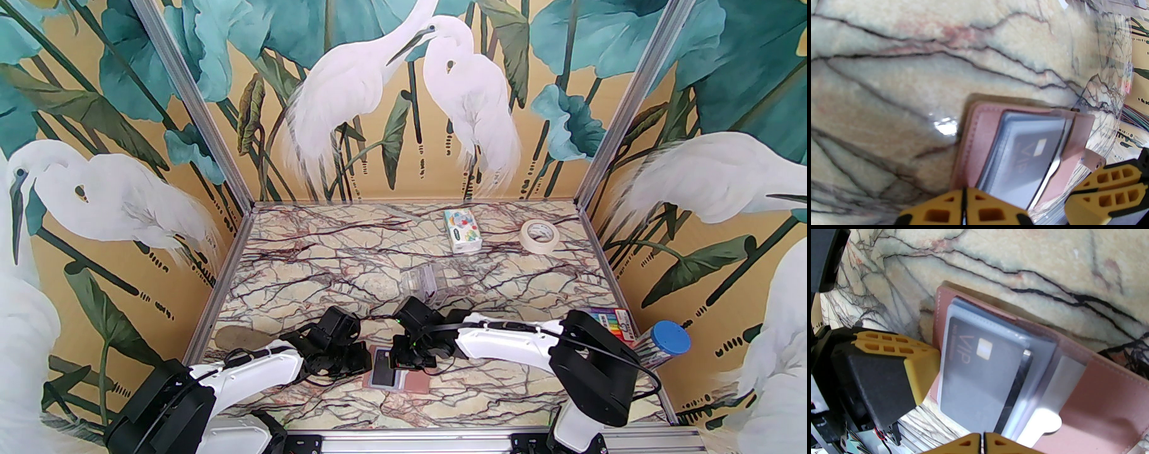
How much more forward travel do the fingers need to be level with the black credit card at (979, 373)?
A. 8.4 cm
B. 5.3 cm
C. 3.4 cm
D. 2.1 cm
C
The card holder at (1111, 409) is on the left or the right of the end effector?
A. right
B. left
A
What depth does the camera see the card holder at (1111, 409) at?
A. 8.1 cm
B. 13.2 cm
A
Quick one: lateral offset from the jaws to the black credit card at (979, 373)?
0.5 cm left.
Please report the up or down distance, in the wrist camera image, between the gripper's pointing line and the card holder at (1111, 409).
0.9 cm up.
